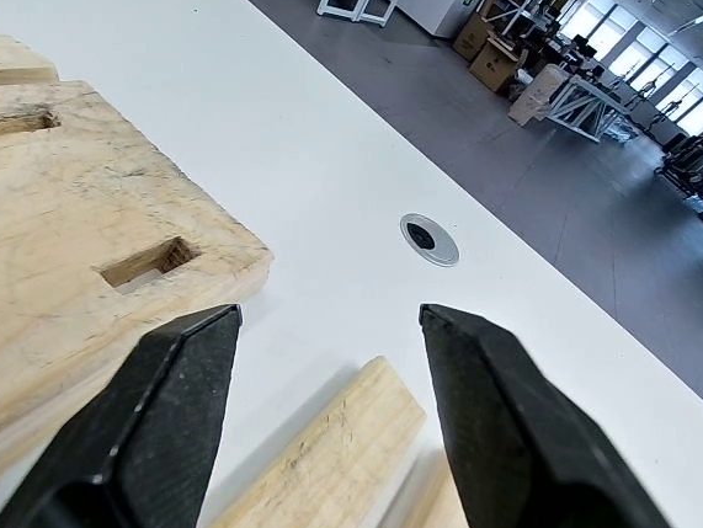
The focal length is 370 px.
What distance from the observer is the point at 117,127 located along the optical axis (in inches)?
7.34

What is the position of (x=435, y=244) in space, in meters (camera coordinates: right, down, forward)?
(0.070, -0.016, 0.319)

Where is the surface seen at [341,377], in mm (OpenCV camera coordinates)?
(-5, 59, 190)

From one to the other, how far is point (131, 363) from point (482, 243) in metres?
0.340

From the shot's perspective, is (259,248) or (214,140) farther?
(214,140)

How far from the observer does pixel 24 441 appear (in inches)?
4.07

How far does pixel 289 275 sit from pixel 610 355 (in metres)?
0.305

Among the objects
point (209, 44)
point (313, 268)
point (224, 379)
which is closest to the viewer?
point (224, 379)

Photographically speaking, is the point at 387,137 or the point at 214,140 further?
the point at 387,137

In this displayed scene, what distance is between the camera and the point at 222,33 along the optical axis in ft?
1.240

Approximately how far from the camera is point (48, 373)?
0.344 ft

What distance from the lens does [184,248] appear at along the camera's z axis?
162mm

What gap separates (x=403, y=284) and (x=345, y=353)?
0.082m

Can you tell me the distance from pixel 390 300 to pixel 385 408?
9.2cm

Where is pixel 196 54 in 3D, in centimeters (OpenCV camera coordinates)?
(-13.2, -17.7, 32.8)

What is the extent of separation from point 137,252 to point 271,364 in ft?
0.250

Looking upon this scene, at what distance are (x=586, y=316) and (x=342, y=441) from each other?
12.59 inches

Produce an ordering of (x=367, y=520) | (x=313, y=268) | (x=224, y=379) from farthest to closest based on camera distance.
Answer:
1. (x=313, y=268)
2. (x=367, y=520)
3. (x=224, y=379)

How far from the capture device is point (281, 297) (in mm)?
204

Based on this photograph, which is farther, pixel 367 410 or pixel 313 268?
pixel 313 268

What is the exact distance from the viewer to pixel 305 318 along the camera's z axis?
203 mm

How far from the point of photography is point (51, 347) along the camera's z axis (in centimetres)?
10.9

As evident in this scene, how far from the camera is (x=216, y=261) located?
6.37 inches
